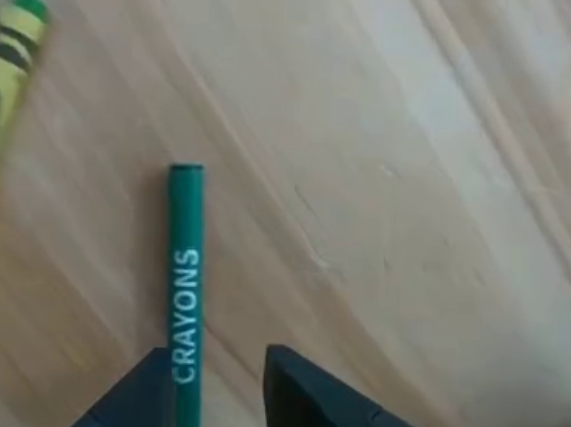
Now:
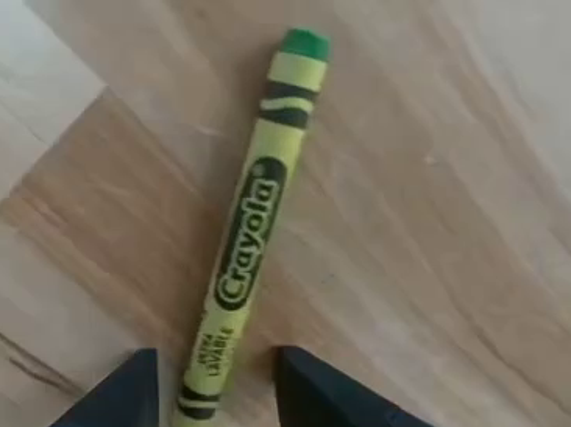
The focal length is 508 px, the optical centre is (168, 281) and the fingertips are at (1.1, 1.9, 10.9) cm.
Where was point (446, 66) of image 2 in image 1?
[153, 49]
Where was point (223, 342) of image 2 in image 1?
out of view
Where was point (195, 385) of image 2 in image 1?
out of view
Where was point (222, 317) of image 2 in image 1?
out of view
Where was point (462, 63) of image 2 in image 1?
[165, 47]
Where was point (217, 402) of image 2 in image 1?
out of view
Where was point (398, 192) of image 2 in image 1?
[113, 147]
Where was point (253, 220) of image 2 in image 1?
out of view
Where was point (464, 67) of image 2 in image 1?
[166, 51]
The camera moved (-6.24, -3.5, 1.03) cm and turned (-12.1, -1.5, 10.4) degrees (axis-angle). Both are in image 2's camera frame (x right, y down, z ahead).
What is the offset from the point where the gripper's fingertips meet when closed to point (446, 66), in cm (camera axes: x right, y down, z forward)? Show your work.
Match in image 1: (153, 49)
Lens distortion: small
Corrected for the turn = (153, 49) rotated by (12.1, 1.5, -10.4) degrees = (108, -89)
Shift in x = 108 - 446 = -338 px
Pixels from centre = 108 - 168 = -60 px
Depth = (focal length * move right - pixels from centre * move ahead) / shift = (508 * (-6.24) - (-60) * 1.03) / (-338) = (-3169.92 - (-61.8)) / (-338) = -3108.12 / (-338) = 9.2 cm
Right of the camera = (x - centre x) * depth / focal length = (446 - 168) * 9.2 / 508 = 5.0 cm
Down from the camera = (y - centre y) * depth / focal length = (66 - 281) * 9.2 / 508 = -3.9 cm
From the fingertips = (right, down, depth) - fingertips = (5.0, -3.9, 9.2) - (1.1, 1.9, 10.9) = (3.9, -5.8, -1.7) cm
Would the fingertips close on that exact spot? no
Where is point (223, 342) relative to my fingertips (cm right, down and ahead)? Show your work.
Match in image 1: out of view, so can't triangulate
Depth ~ 9.9 cm
Right of the camera = (x - centre x) * depth / focal length = (223 - 168) * 9.9 / 508 = 1.1 cm
Down from the camera = (y - centre y) * depth / focal length = (342 - 281) * 9.9 / 508 = 1.2 cm
From the fingertips = (right, down, depth) - fingertips = (1.1, 1.2, 9.9) - (1.1, 1.9, 10.9) = (0.0, -0.7, -1.0) cm
Would the fingertips close on that exact spot? yes
